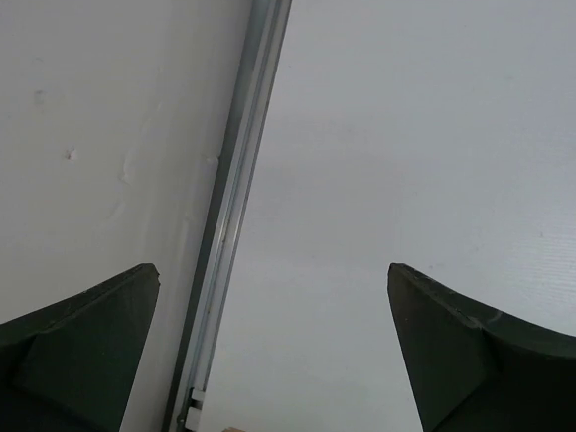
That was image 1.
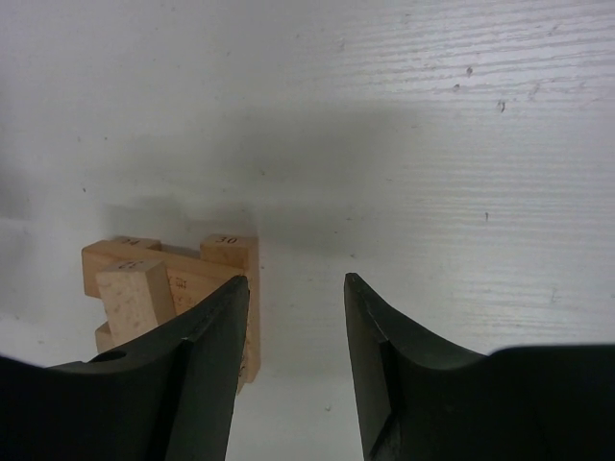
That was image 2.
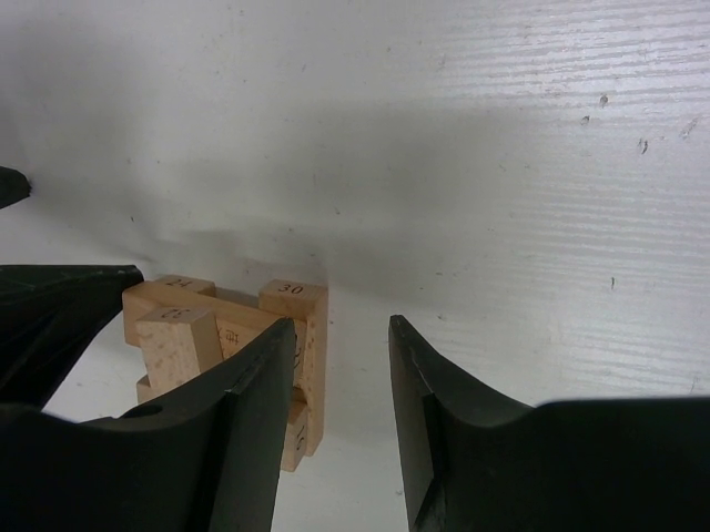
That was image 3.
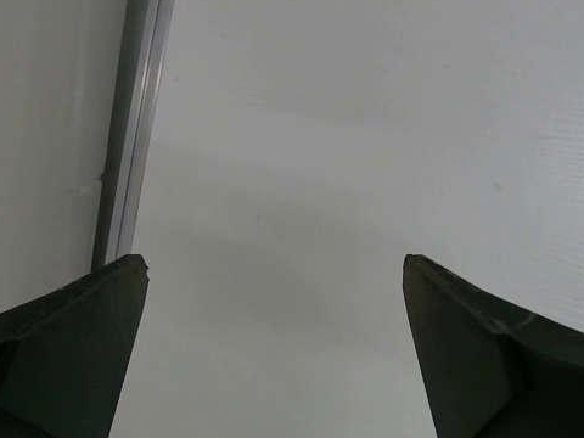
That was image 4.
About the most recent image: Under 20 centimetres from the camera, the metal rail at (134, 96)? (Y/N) N.
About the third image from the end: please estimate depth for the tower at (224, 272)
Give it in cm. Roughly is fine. Roughly 17 centimetres.
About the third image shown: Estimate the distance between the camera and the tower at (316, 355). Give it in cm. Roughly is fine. 18 centimetres, roughly.
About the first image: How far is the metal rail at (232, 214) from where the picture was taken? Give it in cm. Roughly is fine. Approximately 45 centimetres.
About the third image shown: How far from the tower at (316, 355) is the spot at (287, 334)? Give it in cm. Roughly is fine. Looks like 5 centimetres.
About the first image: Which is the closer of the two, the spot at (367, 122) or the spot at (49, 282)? That would be the spot at (49, 282).
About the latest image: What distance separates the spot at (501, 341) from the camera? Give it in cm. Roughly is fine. Estimated at 8 centimetres.
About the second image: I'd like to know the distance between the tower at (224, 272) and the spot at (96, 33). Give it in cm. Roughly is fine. It's about 12 centimetres.
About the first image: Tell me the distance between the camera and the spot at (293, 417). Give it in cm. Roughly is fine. About 35 centimetres from the camera.
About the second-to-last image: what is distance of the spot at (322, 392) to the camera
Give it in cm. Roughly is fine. Estimated at 19 centimetres.
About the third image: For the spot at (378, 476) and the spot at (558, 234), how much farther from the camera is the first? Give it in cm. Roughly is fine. 5 centimetres more distance.
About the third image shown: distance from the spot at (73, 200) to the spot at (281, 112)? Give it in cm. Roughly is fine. Best guess: 11 centimetres.
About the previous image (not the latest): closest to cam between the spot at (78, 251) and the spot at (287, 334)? The spot at (287, 334), it seems.
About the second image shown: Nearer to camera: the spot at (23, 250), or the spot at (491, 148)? That's the spot at (491, 148).
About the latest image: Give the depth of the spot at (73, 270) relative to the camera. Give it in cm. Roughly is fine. Roughly 44 centimetres.
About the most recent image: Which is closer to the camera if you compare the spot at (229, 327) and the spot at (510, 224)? Should be the spot at (510, 224).
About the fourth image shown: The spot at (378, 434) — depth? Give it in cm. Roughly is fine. Looks like 31 centimetres.
